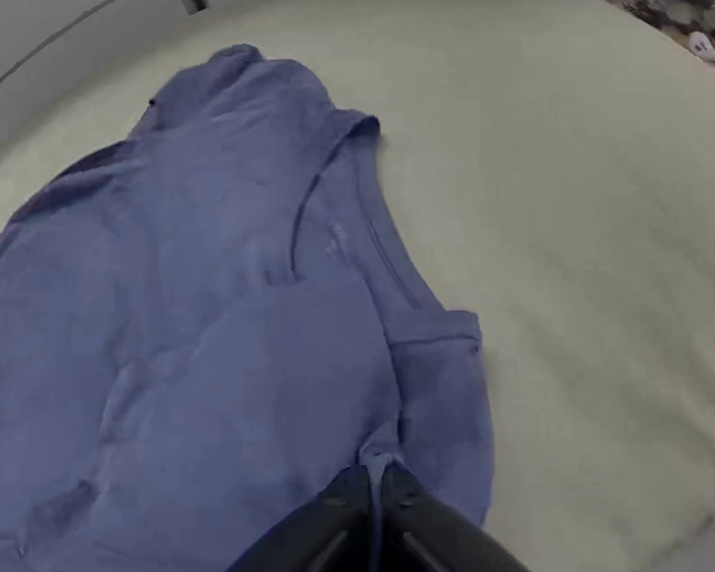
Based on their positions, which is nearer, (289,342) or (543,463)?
(543,463)

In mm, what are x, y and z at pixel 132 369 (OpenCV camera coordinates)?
(-139, 49, 205)

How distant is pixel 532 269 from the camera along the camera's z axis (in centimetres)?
20.8

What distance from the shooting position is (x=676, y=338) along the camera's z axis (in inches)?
6.58

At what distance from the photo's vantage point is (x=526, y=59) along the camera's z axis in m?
0.338

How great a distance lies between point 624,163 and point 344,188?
21.9 cm

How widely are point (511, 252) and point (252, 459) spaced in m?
0.183

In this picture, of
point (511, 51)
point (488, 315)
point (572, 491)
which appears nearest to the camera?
point (572, 491)

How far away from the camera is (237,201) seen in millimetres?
272

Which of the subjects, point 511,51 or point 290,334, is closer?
point 290,334

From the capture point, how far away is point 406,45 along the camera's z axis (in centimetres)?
38.0

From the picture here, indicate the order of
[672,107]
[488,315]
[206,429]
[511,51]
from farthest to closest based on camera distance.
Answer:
[511,51] > [672,107] > [488,315] > [206,429]

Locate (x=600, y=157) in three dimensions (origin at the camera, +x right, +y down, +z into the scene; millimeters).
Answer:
(187, -103, 247)

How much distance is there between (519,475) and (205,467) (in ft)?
0.505

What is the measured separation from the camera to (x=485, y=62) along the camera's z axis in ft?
1.112

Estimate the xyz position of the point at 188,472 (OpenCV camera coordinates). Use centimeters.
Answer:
(-8.8, 9.4, 16.7)

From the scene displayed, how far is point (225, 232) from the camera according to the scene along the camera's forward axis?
258 mm

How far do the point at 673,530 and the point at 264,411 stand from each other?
219mm

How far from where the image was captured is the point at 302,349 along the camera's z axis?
186mm

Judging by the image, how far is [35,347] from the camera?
0.235 metres

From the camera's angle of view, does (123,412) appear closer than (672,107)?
Yes

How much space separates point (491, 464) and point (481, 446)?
0.010m

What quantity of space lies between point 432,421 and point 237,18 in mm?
744
